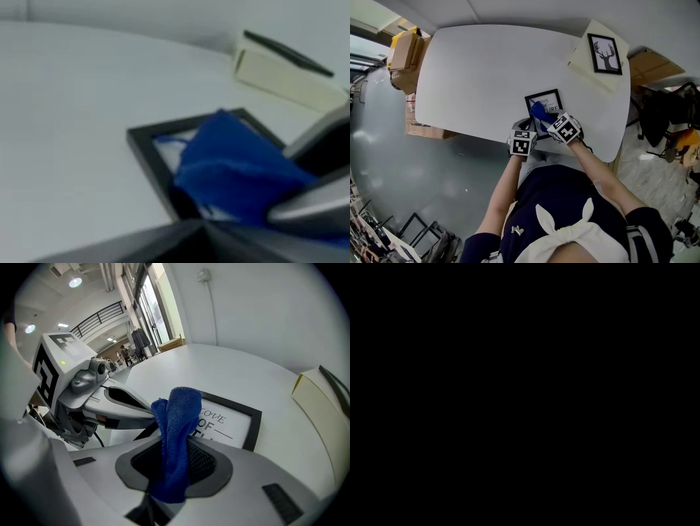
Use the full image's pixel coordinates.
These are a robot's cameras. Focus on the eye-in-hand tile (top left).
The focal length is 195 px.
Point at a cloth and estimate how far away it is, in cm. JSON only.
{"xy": [230, 168], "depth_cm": 10.4}
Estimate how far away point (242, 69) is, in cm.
34.4
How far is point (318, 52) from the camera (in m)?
0.718
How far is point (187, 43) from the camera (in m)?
0.571
